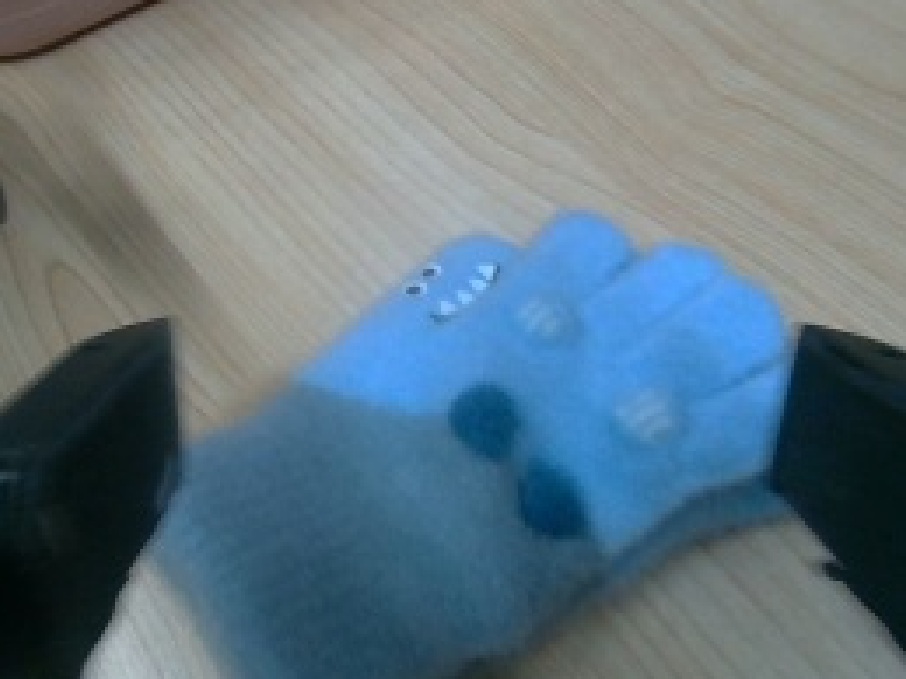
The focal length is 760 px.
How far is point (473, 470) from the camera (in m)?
0.137
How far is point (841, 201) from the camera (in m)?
0.194
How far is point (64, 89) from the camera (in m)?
0.236
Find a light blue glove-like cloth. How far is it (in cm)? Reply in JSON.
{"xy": [522, 432], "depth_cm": 14.2}
